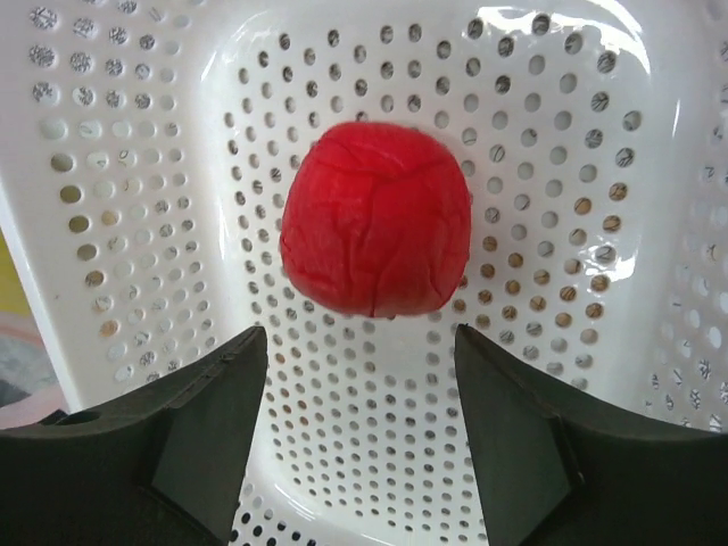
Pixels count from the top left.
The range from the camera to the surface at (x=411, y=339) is 0.212 meters.
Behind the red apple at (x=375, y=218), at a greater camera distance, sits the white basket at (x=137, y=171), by 0.054 meters.
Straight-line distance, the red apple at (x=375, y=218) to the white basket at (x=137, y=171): 0.116 meters.
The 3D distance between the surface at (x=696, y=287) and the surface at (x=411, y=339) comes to 0.113 meters.
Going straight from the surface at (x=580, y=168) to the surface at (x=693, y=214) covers 0.038 meters.
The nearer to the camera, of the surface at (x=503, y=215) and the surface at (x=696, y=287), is the surface at (x=696, y=287).
